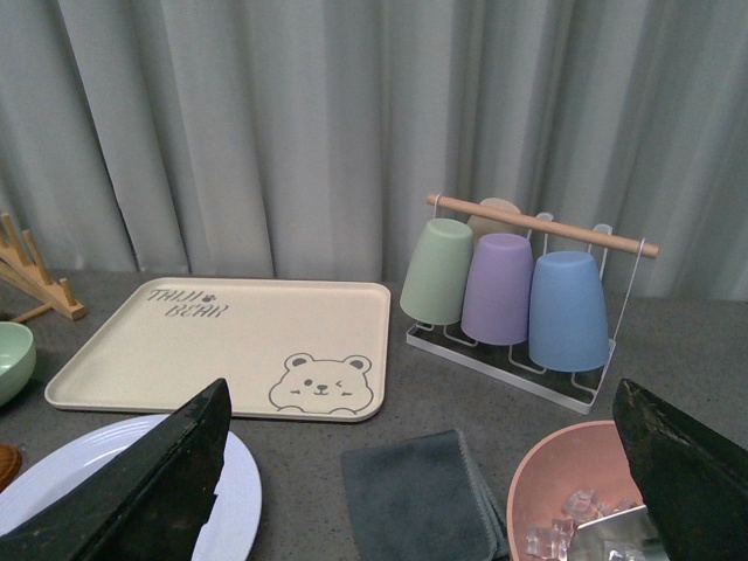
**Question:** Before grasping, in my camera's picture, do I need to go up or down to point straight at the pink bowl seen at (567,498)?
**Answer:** down

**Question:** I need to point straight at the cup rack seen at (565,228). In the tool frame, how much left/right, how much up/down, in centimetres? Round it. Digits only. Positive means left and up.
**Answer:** (-19, -12)

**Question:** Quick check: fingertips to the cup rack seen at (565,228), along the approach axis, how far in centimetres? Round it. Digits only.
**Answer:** 38

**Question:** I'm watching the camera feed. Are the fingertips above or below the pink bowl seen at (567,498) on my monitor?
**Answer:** above

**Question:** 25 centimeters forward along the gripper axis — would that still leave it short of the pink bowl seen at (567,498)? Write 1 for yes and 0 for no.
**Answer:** 0

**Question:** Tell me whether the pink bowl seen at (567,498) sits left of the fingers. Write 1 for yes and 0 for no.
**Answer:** 0

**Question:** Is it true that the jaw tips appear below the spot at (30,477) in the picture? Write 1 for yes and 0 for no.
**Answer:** 0

